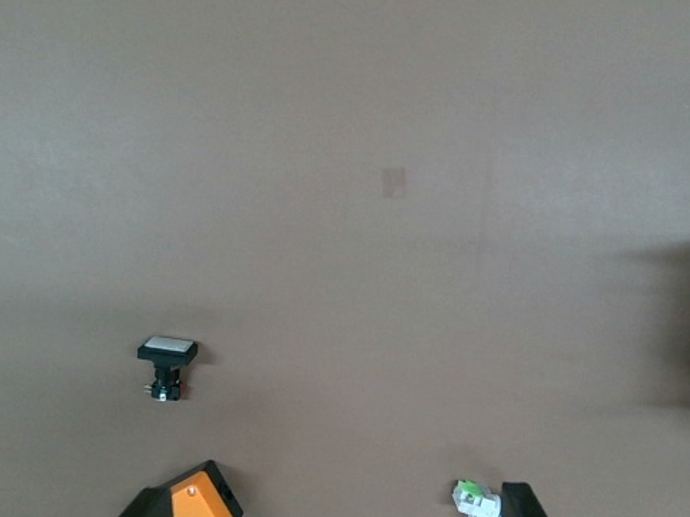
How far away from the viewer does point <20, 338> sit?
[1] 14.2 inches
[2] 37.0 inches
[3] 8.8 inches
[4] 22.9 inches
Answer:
[4] 22.9 inches
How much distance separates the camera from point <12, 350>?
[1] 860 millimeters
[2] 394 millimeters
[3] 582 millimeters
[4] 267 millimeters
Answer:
[3] 582 millimeters
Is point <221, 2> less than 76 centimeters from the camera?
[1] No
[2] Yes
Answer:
[2] Yes
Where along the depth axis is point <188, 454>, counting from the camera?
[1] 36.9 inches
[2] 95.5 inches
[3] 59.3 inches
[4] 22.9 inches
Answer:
[4] 22.9 inches
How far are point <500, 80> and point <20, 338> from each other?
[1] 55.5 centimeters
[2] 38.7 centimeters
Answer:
[1] 55.5 centimeters
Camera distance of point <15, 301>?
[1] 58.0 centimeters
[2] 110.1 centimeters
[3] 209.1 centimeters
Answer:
[1] 58.0 centimeters
